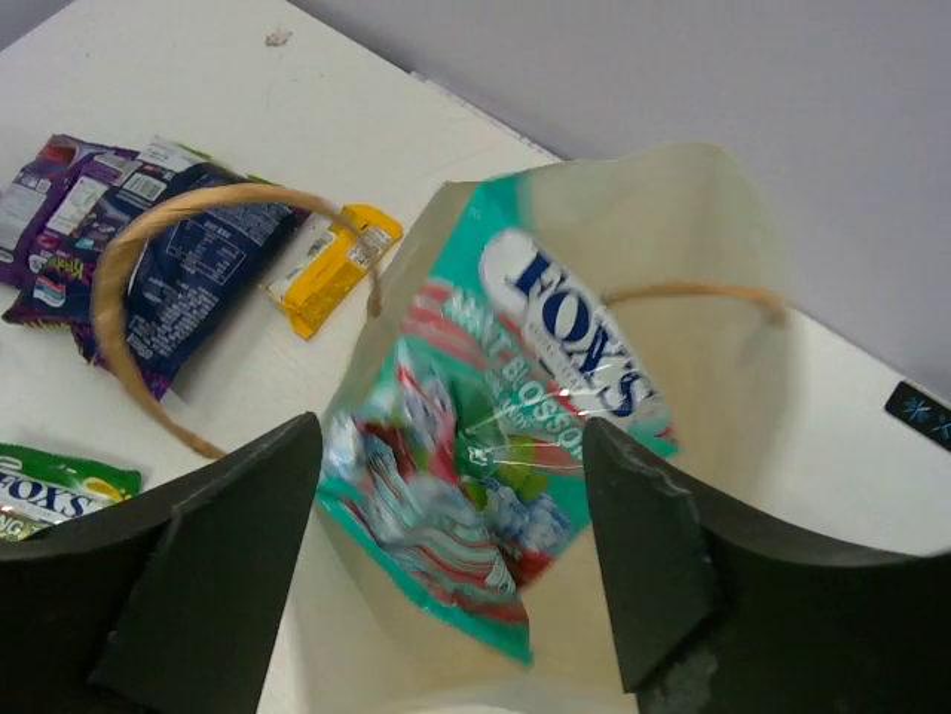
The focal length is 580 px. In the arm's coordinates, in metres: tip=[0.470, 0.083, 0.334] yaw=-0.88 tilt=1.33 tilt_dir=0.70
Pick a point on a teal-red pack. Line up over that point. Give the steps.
Teal-red pack: pixel (491, 463)
Spot straight below the gripper: (469, 497)
Gap right in the image: about 0.009 m
Gap up in the image: about 0.015 m
Image right, in the arm's axes = (cos(yaw), sin(yaw)) = (cos(-0.88), sin(-0.88)) = (0.637, -0.771)
Image up, in the arm's axes = (-sin(yaw), cos(yaw)) = (0.771, 0.637)
Move = gap right * image right + gap up * image up = 0.009 * (0.637, -0.771) + 0.015 * (0.771, 0.637) = (0.017, 0.003) m
New position = tip + move = (0.470, 0.083) + (0.017, 0.003) = (0.487, 0.086) m
Length of the move = sqrt(0.017^2 + 0.003^2) = 0.017 m
Already lined up (within 0.02 m)? 0.017 < 0.02, so yes
